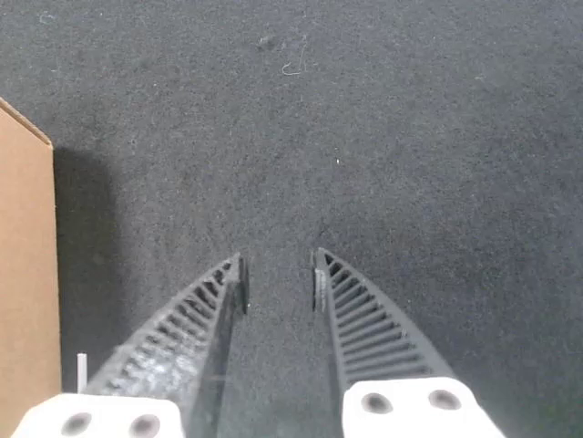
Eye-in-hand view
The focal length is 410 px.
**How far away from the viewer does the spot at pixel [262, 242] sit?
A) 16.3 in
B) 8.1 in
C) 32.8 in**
B

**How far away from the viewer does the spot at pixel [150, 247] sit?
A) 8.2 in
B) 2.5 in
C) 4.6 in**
A

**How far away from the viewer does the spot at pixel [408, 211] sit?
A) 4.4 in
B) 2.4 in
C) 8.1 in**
C

